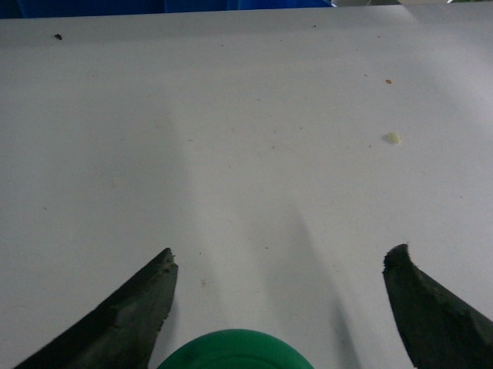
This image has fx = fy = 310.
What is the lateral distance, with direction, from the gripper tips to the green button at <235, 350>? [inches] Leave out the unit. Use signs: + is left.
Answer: +0.5
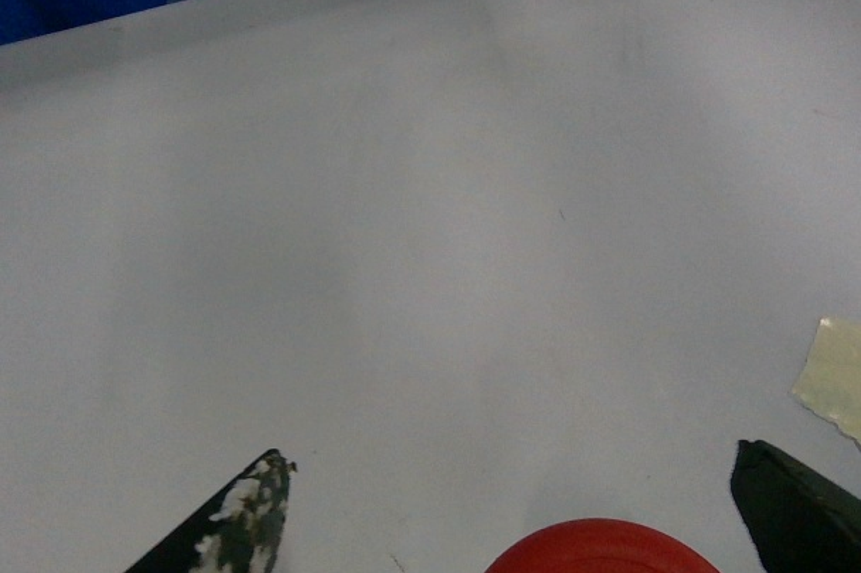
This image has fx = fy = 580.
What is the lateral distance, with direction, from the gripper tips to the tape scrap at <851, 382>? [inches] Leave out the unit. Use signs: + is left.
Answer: -3.7
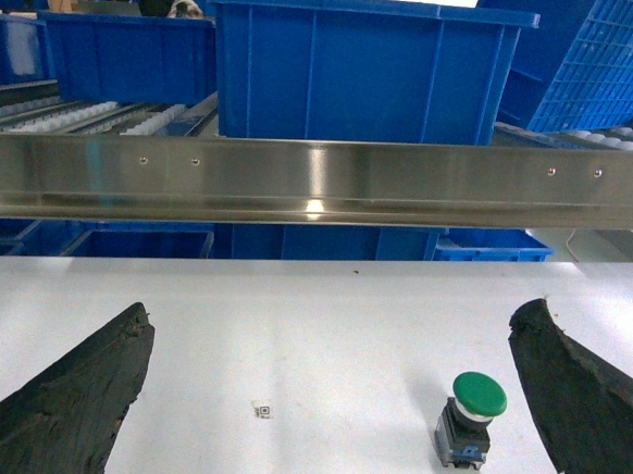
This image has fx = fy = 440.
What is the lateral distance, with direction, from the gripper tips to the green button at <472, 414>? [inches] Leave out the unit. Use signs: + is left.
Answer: -4.8
